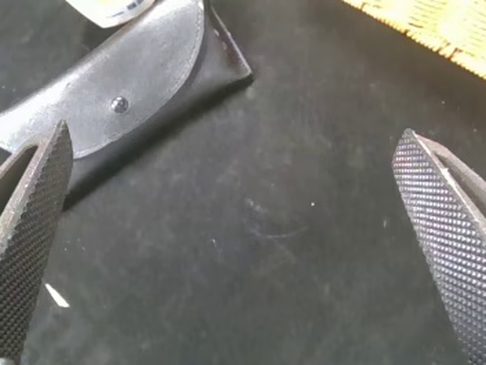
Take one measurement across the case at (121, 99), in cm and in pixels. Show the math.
True span ~ 6.0 cm
Opposite edges: (89, 54), (145, 134)
Span in the image = sqrt((145 - 89)**2 + (134 - 54)**2) = 98 px
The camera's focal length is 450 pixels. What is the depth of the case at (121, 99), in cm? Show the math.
Depth = focal length * true span / span in the image = 450 * 6.0 / 98 = 27.6 cm
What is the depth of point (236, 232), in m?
0.266
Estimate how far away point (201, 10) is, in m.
0.266
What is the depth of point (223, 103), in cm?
29.1
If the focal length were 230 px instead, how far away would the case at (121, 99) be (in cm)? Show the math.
Depth = focal length * true span / span in the image = 230 * 6.0 / 98 = 14.1 cm
